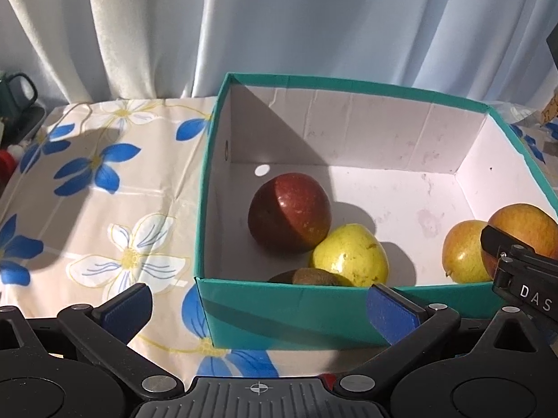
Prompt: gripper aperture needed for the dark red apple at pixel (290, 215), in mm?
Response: Approximately 63 millimeters.

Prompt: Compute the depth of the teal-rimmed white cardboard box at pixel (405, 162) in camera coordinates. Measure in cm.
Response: About 35.9 centimeters from the camera.

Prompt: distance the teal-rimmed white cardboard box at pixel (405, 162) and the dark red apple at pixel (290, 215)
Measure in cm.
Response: They're about 19.5 centimeters apart.

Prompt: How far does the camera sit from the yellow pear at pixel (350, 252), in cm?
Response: Roughly 22.5 centimeters from the viewpoint.

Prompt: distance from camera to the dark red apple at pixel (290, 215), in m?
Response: 0.243 meters.

